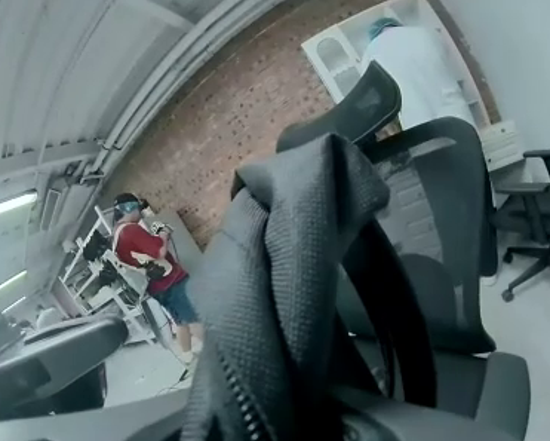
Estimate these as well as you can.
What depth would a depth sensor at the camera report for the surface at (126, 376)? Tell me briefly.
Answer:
The surface at (126, 376) sits about 2.14 m away.
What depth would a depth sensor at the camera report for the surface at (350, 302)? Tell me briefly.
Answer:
The surface at (350, 302) sits about 0.66 m away.
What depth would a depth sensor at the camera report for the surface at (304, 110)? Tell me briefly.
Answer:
The surface at (304, 110) sits about 1.92 m away.
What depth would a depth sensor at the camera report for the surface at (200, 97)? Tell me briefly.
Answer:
The surface at (200, 97) sits about 2.15 m away.
